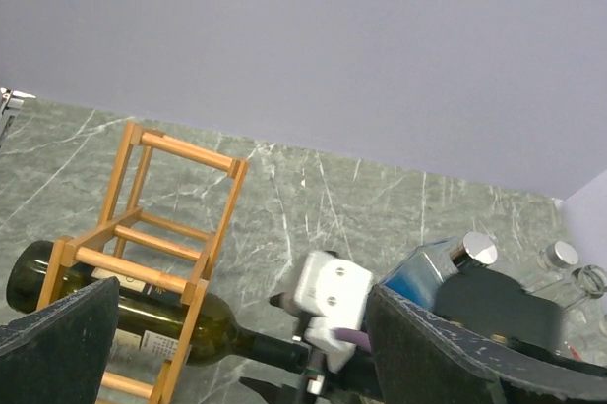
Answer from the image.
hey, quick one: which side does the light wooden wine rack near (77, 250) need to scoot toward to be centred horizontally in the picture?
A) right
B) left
A)
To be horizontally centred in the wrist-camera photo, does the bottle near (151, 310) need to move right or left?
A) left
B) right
B)
